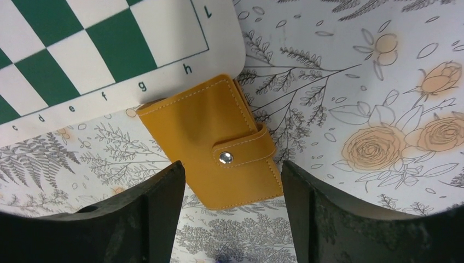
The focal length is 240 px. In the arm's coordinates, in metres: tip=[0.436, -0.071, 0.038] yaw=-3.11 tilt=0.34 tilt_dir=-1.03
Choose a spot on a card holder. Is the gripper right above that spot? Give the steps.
Card holder: pixel (208, 134)
Spot straight below the gripper: (236, 151)
Offset right in the image ≈ -0.020 m
Offset up in the image ≈ 0.010 m
Image right, in the arm's axes = (cos(yaw), sin(yaw)) = (cos(-3.11), sin(-3.11)) = (-1.000, -0.032)
Image up, in the arm's axes = (-sin(yaw), cos(yaw)) = (0.032, -1.000)
Move = offset right × image right + offset up × image up = -0.020 × (-1.000, -0.032) + 0.010 × (0.032, -1.000) = (0.020, -0.009) m
Goal = tip + move = (0.436, -0.071) + (0.020, -0.009) = (0.456, -0.080) m
Distance to move = √(0.020² + (-0.009)²) = 0.022 m
Lined up (within 0.02 m)? 0.022 ≥ 0.02, so no
